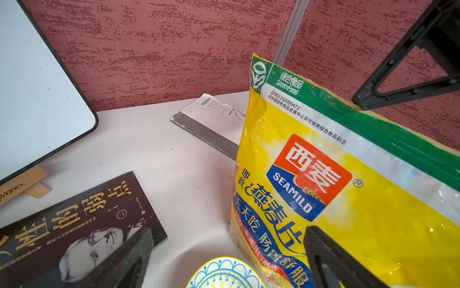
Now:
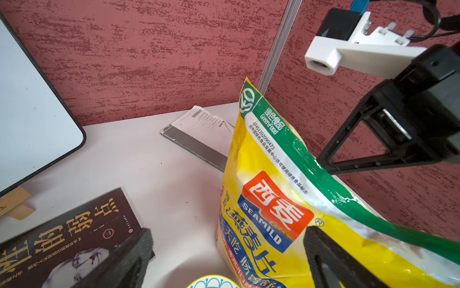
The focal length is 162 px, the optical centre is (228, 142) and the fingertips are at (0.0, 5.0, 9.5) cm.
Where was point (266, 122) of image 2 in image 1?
[284, 86]
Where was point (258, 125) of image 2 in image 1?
[276, 92]
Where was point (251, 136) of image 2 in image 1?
[272, 105]
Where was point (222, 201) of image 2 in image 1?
[238, 181]
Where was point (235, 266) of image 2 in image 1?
[251, 246]
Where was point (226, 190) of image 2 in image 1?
[241, 168]
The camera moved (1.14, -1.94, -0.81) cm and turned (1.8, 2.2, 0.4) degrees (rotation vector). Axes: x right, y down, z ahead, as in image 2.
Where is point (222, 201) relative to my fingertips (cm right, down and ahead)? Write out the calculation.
In image 1: (238, 181)
Lens distortion: small, but non-square pixels can throw off triangulation
Depth ≈ 21.8 cm
Right of the camera ≈ -0.7 cm
Down from the camera ≈ 7.5 cm
From the fingertips = (right, down, depth) − fingertips = (-0.7, 7.5, 21.8) − (0.0, 5.0, 9.5) = (-0.7, 2.5, 12.3) cm
Is that point where the fingertips would close? no
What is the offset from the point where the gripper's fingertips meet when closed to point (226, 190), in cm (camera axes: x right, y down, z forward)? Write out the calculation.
In image 1: (241, 168)
Lens distortion: small, but non-square pixels can throw off triangulation
Depth ≈ 20.3 cm
Right of the camera ≈ -0.3 cm
Down from the camera ≈ 5.6 cm
From the fingertips = (right, down, depth) − fingertips = (-0.3, 5.6, 20.3) − (0.0, 5.0, 9.5) = (-0.3, 0.6, 10.8) cm
Is that point where the fingertips would close? no
